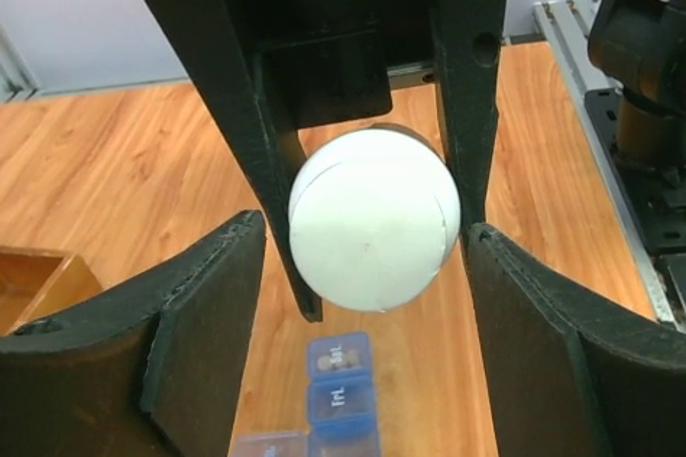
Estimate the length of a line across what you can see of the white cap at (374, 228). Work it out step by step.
Actual size ≈ 5.0 cm
Opposite edges: (374, 129), (374, 310)
Size in pixels = 310 − 129 = 181 px
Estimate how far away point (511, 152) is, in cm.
50.1
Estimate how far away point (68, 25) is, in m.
0.766
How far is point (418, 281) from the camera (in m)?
0.141
